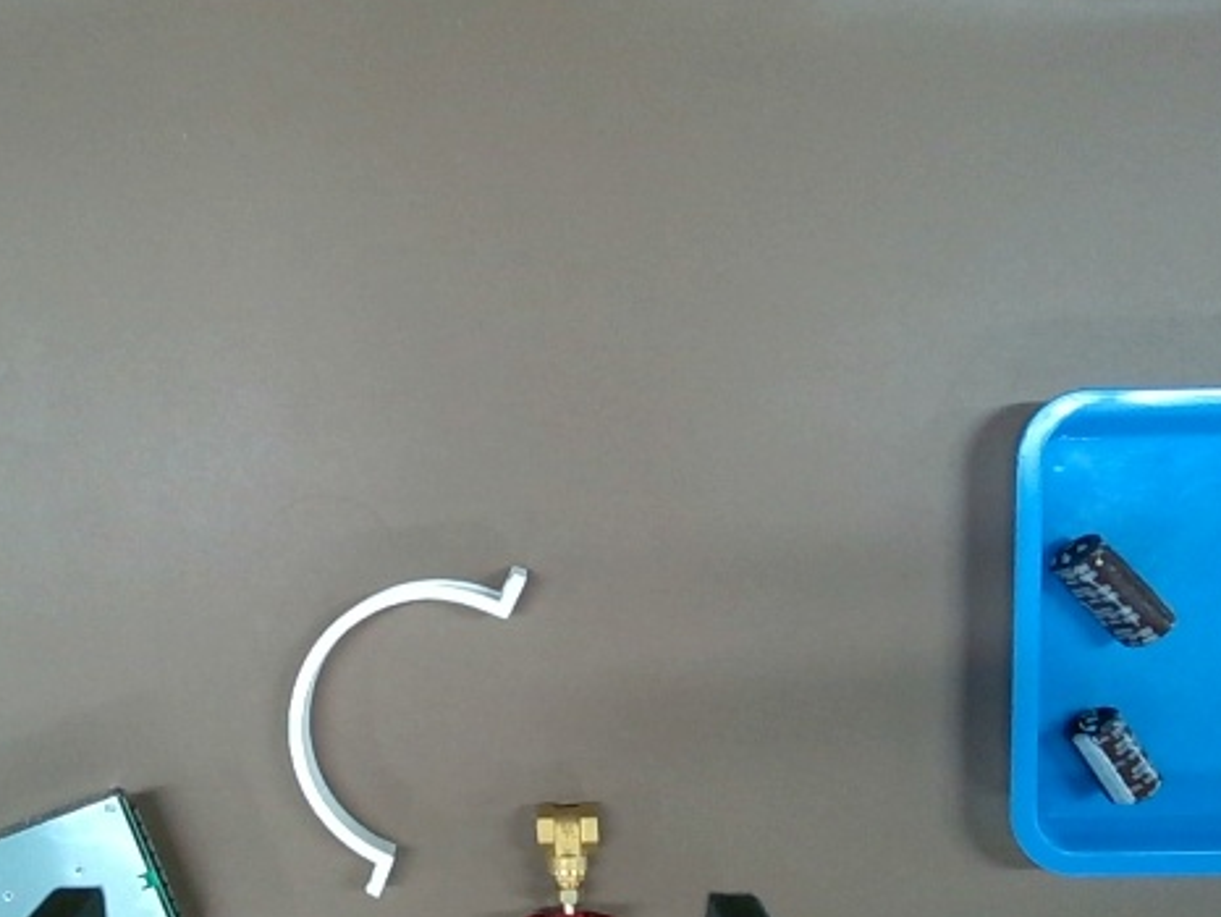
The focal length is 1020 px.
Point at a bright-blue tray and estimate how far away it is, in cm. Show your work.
Pixel: (1198, 837)
Opposite edges: (1154, 391), (1154, 876)
Size in the image = 876 - 391 = 485 px
Actual size: about 26.3 cm
Depth = focal length * actual size / size in the image = 1020 * 26.3 / 485 = 55.3 cm
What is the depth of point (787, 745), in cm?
57.8
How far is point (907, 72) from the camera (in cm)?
55.2
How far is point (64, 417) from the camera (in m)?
0.573
